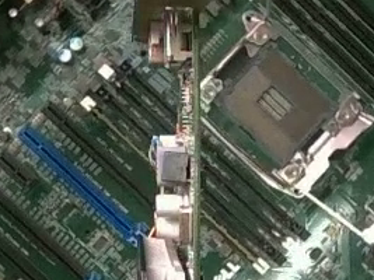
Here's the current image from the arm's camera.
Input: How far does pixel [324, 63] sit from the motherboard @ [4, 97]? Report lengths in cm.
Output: around 19.6 centimeters
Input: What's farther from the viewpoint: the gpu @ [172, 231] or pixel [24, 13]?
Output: pixel [24, 13]
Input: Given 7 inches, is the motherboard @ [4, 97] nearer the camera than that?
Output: no
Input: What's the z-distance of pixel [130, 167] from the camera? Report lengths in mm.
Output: around 334 millimeters
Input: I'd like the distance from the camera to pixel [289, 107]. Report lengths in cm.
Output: around 34.5 centimeters
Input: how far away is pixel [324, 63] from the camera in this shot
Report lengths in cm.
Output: around 34.8 centimeters
